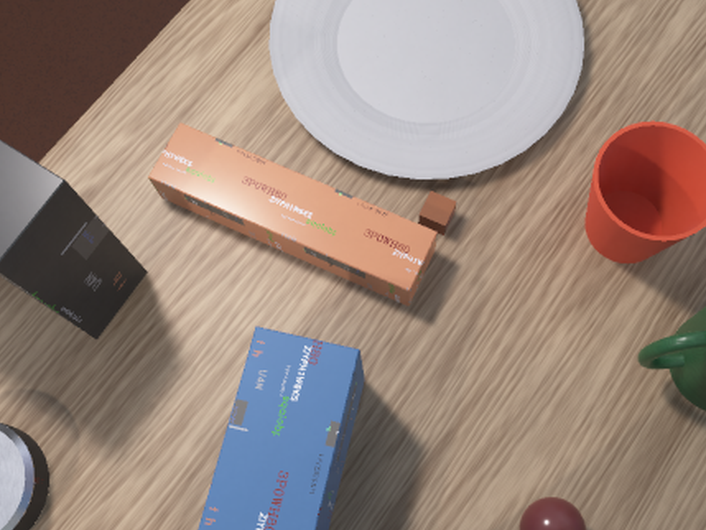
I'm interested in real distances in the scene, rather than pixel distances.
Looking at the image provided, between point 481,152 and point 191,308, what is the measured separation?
0.790 ft

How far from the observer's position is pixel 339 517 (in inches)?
22.70

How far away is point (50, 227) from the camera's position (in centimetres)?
49.0

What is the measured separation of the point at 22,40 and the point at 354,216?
49.03 inches

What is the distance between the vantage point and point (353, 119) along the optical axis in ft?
2.152

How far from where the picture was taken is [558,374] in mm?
599

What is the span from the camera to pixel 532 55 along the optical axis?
66.9 cm

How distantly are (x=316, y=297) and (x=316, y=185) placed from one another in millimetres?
81

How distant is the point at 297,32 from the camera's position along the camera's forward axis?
679mm

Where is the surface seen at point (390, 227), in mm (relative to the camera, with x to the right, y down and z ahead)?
(26, -26, 597)

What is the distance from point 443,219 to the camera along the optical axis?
61.7 cm

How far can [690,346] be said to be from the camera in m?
0.507

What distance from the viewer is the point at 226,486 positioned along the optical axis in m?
0.492

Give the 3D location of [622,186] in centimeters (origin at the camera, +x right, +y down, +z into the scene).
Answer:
(19.9, -5.8, 63.0)

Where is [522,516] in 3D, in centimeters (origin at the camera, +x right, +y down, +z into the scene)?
(10.9, 16.1, 54.9)

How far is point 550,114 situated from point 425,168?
0.343 ft
